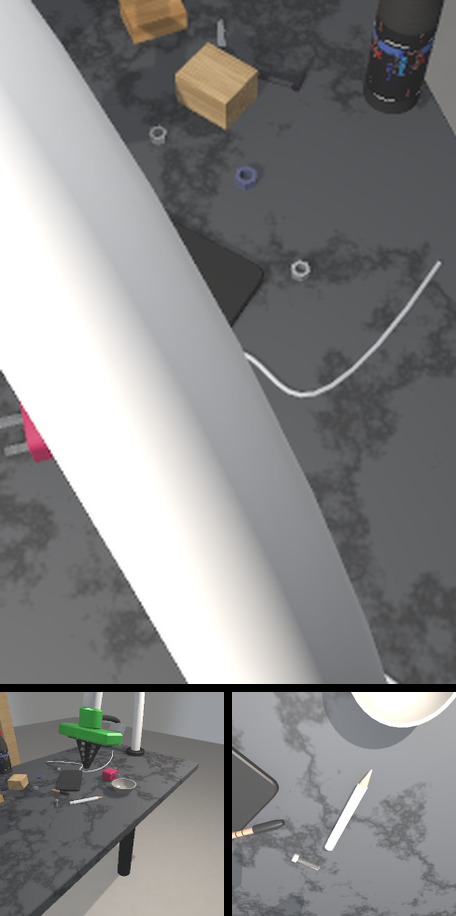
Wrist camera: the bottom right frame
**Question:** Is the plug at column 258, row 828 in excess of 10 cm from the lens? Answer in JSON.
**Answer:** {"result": true}

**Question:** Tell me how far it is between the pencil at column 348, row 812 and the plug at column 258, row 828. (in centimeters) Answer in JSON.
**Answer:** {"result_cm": 9.4}

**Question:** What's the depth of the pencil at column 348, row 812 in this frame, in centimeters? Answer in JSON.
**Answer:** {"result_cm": 20.5}

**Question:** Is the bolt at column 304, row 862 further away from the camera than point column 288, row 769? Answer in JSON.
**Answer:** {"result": true}

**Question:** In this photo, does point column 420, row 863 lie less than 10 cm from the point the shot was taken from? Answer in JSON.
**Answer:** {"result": false}

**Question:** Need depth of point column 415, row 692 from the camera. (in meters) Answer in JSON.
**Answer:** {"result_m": 0.152}

